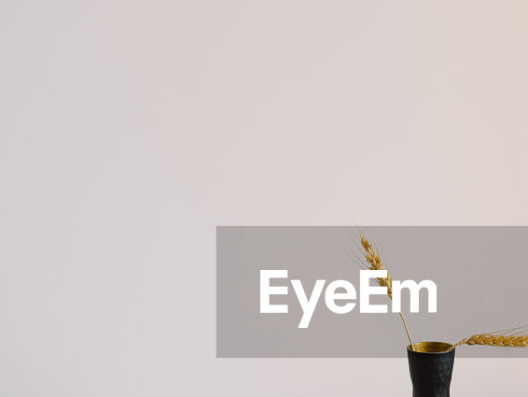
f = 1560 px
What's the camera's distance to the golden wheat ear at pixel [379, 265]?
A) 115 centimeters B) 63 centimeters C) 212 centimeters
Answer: A
